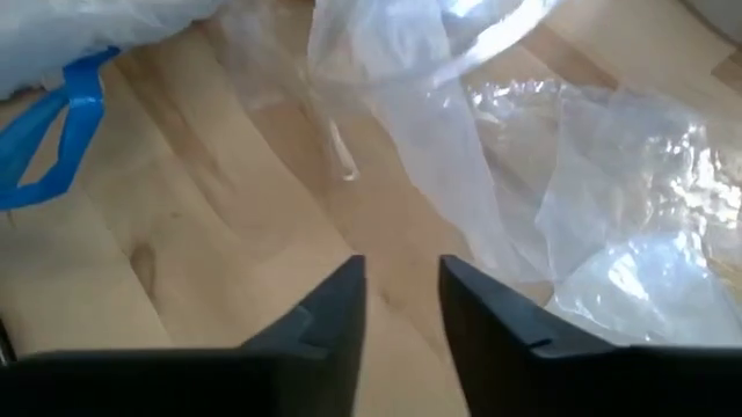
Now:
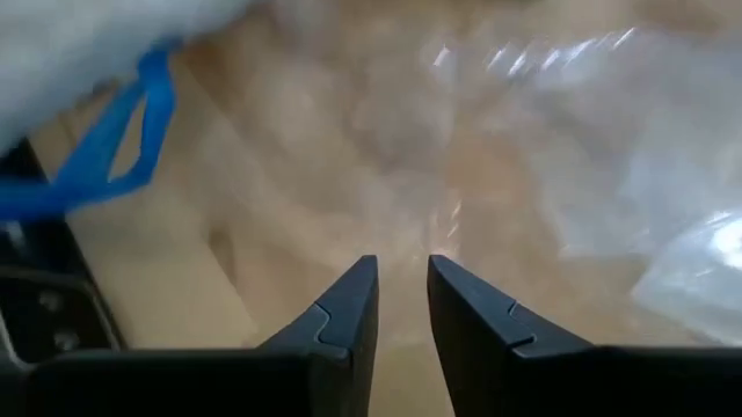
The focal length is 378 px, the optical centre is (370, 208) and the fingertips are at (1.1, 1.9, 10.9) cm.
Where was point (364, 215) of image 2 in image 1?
[294, 234]
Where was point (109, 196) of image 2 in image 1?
[19, 203]
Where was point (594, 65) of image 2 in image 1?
[514, 109]
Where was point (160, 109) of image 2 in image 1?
[85, 117]
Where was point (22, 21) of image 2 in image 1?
out of view
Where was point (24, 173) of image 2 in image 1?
out of view
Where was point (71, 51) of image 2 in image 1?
out of view
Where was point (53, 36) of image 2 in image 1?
out of view
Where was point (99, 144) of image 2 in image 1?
[10, 148]
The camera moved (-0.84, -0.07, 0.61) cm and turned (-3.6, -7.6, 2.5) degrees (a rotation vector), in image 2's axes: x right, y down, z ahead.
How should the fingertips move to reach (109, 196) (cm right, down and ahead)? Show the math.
In image 1: (19, 203)
Lens distortion: small
Corrected for the turn = (19, 203) rotated by (3.6, 7.6, -2.5) degrees = (102, 194)
Parallax in x = 102 − 109 = -7 px, too small to triangulate
Depth by eye ≈ 15.5 cm
Right of the camera ≈ -10.9 cm
Down from the camera ≈ -0.5 cm
From the fingertips = (right, down, depth) − fingertips = (-10.9, -0.5, 15.5) − (1.1, 1.9, 10.9) = (-12.0, -2.4, 4.6) cm
If I closed now, would that point be between the fingertips? no
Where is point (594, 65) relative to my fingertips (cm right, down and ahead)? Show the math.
In image 1: (514, 109)
Lens distortion: small
Corrected for the turn = (514, 109) rotated by (3.6, 7.6, -2.5) degrees = (573, 68)
Parallax in x = 573 − 594 = -21 px
Pixels from centre = 573 − 370 = 203 px
Depth = (focal length × move right − pixels from centre × move ahead) / parallax = (378 × (-0.84) − 203 × 0.61) / (-21) = (-317.52 − 123.83) / (-21) = -441.35 / (-21) = 21.0 cm
Right of the camera ≈ 12.6 cm
Down from the camera ≈ -8.1 cm
From the fingertips = (right, down, depth) − fingertips = (12.6, -8.1, 21.0) − (1.1, 1.9, 10.9) = (11.5, -10.0, 10.1) cm
If I closed now, would that point be between the fingertips? no
